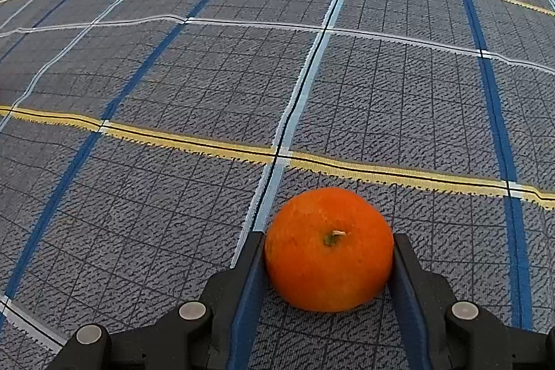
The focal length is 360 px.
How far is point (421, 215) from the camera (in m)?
0.136
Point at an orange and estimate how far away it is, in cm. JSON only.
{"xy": [326, 244], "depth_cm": 9.7}
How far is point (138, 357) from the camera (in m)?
0.063
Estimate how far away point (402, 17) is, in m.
0.235
